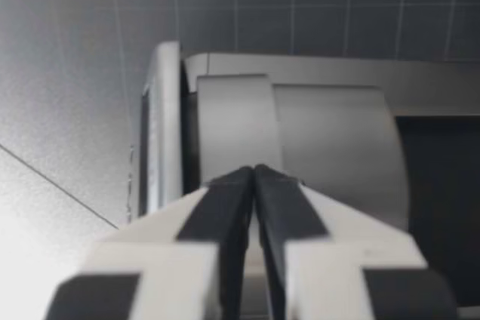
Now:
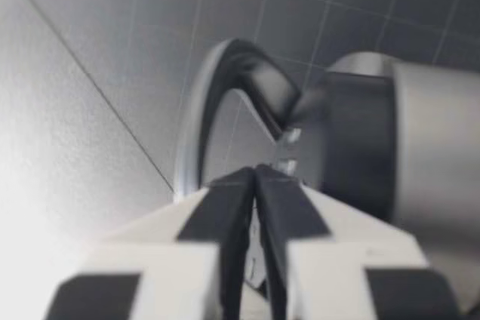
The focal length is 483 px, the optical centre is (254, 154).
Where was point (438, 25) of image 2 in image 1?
[286, 4]
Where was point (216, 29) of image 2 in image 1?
[85, 63]
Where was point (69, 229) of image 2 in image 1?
[17, 274]
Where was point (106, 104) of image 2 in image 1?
[10, 155]
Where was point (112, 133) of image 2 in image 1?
[24, 180]
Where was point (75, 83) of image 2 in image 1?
out of view
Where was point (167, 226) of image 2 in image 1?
on the gripper
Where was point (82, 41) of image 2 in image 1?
out of view
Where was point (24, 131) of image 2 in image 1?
out of view
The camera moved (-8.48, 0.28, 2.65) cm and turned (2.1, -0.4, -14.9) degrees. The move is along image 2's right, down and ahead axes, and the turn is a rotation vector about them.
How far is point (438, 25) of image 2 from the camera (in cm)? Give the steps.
In image 1: (286, 4)
Lens distortion: small
With the camera's turn undone = (286, 4) rotated by (-2.1, 0.4, 14.9) degrees = (324, 36)
Shift in x = 324 - 438 = -114 px
Pixels from centre = 324 - 254 = 70 px
Depth = (focal length * move right - pixels from centre * move ahead) / shift = (483 * (-8.48) - 70 * 2.65) / (-114) = (-4095.84 - 185.5) / (-114) = -4281.34 / (-114) = 37.6 cm
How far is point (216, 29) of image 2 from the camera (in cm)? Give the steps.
In image 1: (85, 63)
Lens distortion: small
With the camera's turn undone = (85, 63) rotated by (-2.1, 0.4, 14.9) degrees = (117, 42)
Shift in x = 117 - 216 = -99 px
Pixels from centre = 117 - 254 = -137 px
Depth = (focal length * move right - pixels from centre * move ahead) / shift = (483 * (-8.48) - (-137) * 2.65) / (-99) = (-4095.84 - (-363.05)) / (-99) = -3732.79 / (-99) = 37.7 cm
